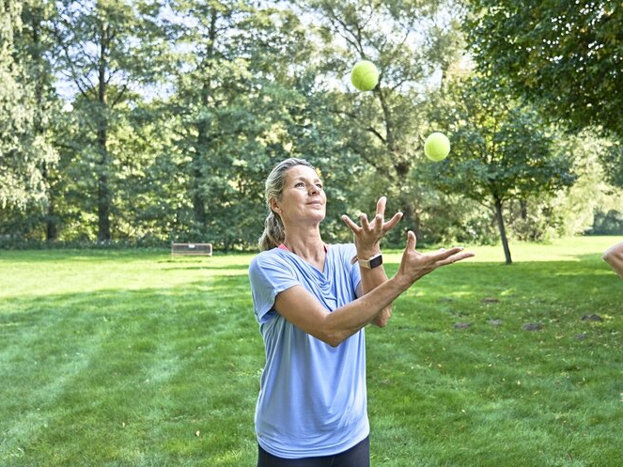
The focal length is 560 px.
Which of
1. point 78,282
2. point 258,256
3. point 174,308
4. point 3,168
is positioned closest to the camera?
point 258,256

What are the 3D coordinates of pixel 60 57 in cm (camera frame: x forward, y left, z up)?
(2813, 1257, 880)

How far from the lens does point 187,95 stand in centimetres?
2830

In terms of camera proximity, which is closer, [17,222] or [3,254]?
[3,254]

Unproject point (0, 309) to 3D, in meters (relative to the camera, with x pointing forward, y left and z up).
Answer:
(10.50, 5.81, -1.42)

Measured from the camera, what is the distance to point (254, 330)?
8590mm

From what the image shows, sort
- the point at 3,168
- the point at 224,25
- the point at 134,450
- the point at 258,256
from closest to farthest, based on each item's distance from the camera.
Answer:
the point at 258,256 → the point at 134,450 → the point at 3,168 → the point at 224,25

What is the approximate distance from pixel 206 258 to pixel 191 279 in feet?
23.0

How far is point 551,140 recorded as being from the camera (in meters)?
16.4

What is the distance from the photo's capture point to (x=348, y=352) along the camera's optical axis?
2116mm

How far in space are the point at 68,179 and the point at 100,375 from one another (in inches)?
999

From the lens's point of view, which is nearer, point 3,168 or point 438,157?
point 438,157

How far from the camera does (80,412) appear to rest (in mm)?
5317

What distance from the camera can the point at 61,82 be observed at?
29.3 meters

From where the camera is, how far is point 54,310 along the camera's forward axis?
10436 mm

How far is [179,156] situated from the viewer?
27.8 meters

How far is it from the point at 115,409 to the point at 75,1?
27757mm

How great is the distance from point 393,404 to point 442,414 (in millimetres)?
484

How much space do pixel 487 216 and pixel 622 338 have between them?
2386 cm

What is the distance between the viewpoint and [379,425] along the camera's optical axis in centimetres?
485

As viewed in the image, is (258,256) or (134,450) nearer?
(258,256)

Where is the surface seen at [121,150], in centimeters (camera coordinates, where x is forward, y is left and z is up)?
(3252, 1100, 480)

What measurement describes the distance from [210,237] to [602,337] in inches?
872
